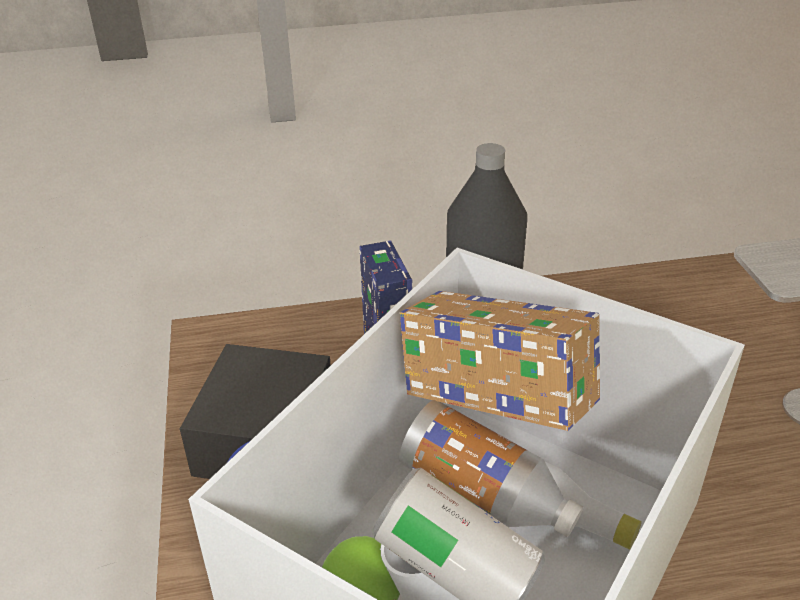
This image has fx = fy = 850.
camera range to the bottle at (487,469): 74 cm
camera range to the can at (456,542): 63 cm
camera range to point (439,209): 258 cm
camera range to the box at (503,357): 74 cm
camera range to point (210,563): 68 cm
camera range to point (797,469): 94 cm
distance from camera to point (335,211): 258 cm
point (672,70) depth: 341 cm
